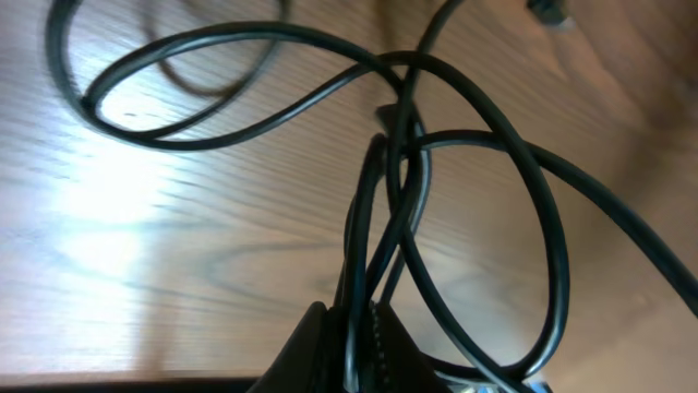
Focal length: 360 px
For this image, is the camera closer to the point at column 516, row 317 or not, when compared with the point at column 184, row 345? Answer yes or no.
No

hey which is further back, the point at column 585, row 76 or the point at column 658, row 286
The point at column 658, row 286

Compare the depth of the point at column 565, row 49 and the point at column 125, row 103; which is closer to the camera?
The point at column 125, row 103

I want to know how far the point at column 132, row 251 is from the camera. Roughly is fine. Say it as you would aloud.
Twenty-two centimetres

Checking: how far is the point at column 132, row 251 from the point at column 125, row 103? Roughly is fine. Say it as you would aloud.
Ten centimetres

